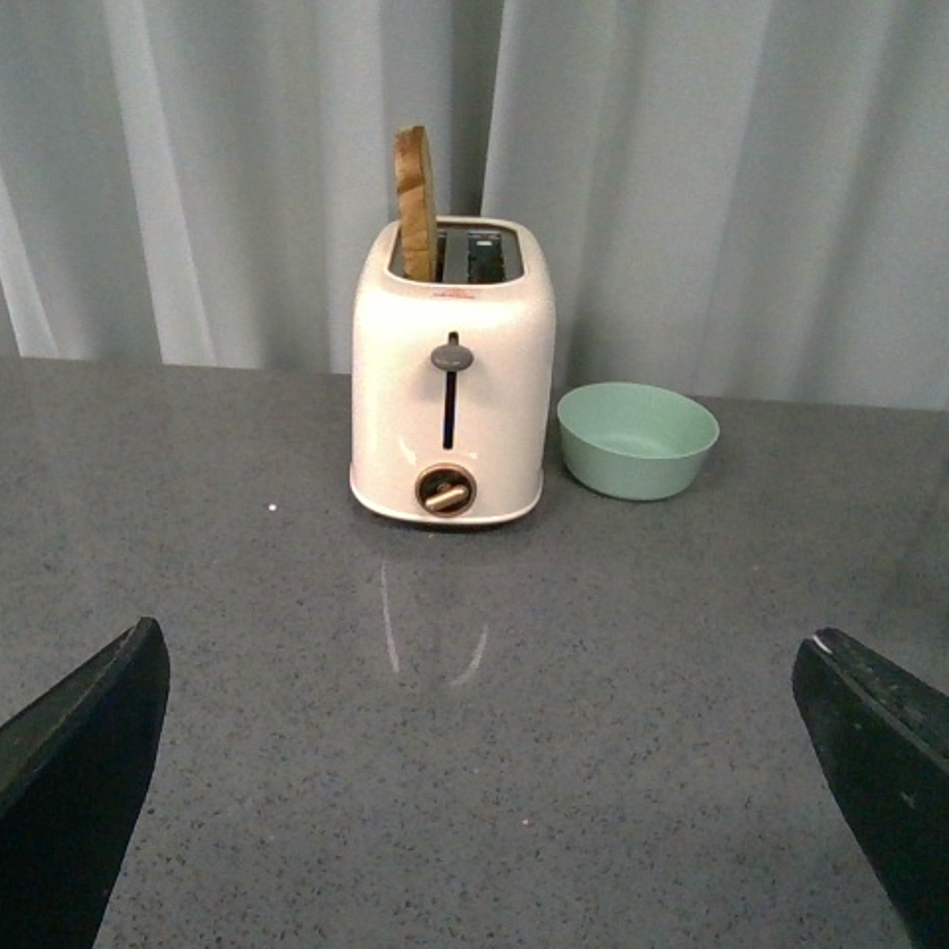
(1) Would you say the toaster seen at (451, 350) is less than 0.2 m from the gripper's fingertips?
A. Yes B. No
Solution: B. No
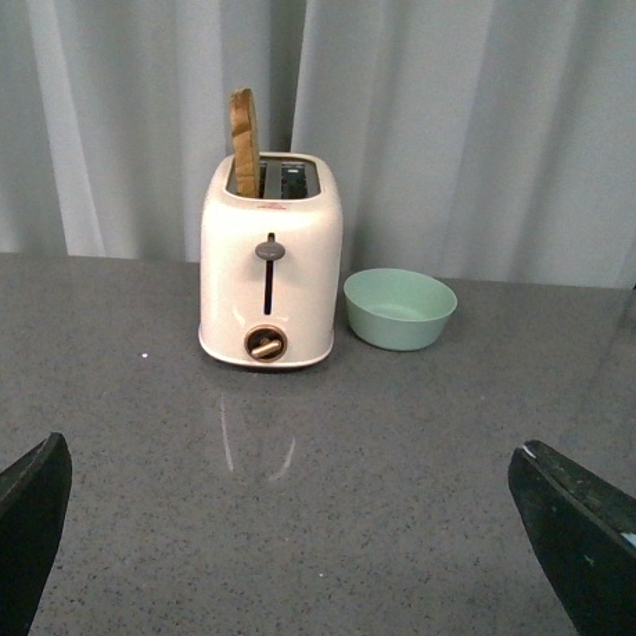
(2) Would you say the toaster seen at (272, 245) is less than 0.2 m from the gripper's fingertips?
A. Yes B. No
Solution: B. No
